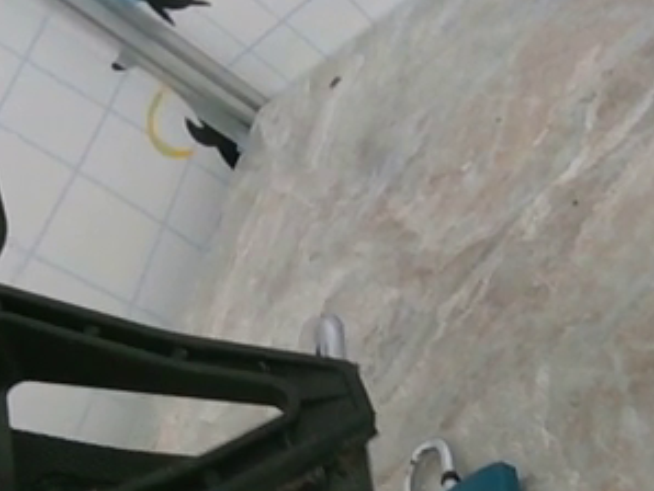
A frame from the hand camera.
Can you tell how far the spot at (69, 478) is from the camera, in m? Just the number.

0.17

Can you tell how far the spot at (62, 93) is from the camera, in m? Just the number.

0.80

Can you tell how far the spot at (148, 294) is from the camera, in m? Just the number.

0.80

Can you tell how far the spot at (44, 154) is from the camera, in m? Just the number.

0.78

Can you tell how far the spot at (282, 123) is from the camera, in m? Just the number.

0.77

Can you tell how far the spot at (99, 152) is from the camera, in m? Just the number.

0.81

